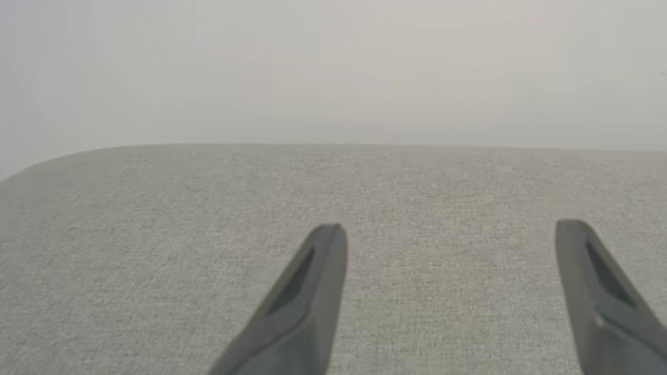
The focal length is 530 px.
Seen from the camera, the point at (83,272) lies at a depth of 355 mm.
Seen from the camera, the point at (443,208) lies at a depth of 366 mm.
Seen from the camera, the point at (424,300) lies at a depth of 289 mm.
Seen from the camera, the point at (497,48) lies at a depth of 608 mm.
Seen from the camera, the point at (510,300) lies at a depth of 279 mm.
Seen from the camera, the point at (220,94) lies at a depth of 686 mm.
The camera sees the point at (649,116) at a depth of 625 mm.
